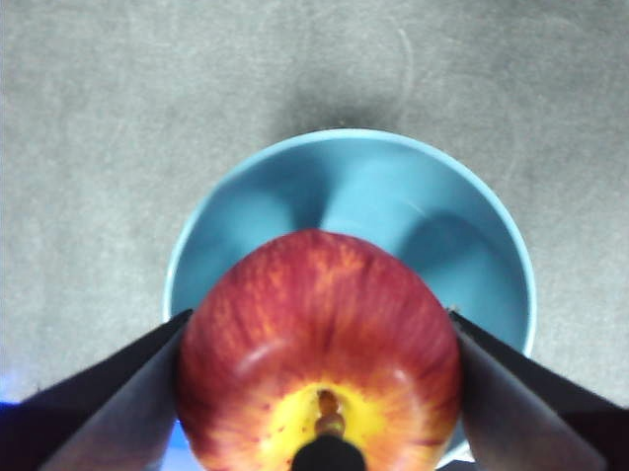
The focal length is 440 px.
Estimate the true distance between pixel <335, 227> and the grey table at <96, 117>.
Around 0.117 meters.
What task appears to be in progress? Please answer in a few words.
Moving a fruit over a bowl.
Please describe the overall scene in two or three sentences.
A robotic gripper with dark fingers holds a shiny fruit that resembles an apple, with its stem facing the camera. Beneath the fruit is a round bowl resting on a flat, mottled surface. A patch of bright light is visible near the lower left corner.
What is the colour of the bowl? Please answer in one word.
Blue
